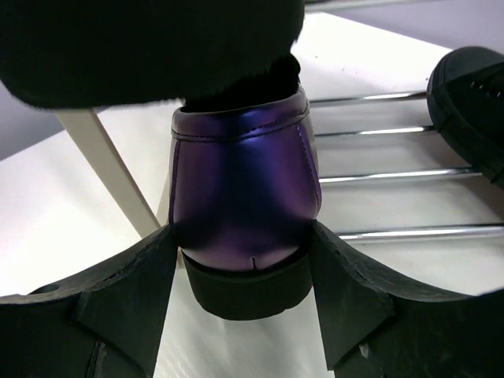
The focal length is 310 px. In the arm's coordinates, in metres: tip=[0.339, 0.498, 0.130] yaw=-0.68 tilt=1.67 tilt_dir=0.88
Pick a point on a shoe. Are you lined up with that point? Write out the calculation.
Shoe: pixel (246, 196)
Going straight down, the gripper lands at: (242, 231)
Gap right in the picture ≈ 0.006 m
Gap up in the picture ≈ -0.013 m, after correcting for the viewing angle (in raw pixels, the point is above the landing spot)
Picture right, in the arm's axes = (cos(yaw), sin(yaw)) = (cos(-0.68), sin(-0.68)) = (0.778, -0.629)
Picture up, in the arm's axes = (-sin(yaw), cos(yaw)) = (0.629, 0.778)
Move = gap right × picture right + gap up × picture up = 0.006 × (0.778, -0.629) + (-0.013) × (0.629, 0.778) = (-0.004, -0.014) m
New position = tip + move = (0.339, 0.498) + (-0.004, -0.014) = (0.335, 0.484) m
Distance to move = √((-0.004)² + (-0.014)²) = 0.015 m
Lined up (within 0.02 m)? 0.015 < 0.02, so yes
